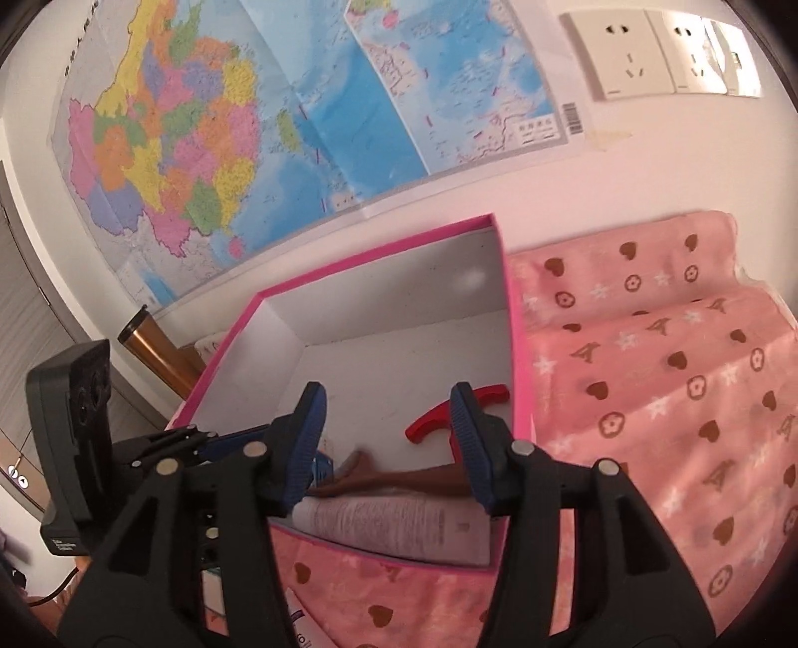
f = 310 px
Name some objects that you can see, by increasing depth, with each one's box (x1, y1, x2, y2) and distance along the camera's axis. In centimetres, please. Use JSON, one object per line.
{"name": "red plastic tool", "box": [405, 384, 510, 463], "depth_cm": 22.3}
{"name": "brown tumbler", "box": [118, 306, 200, 400], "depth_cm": 40.2}

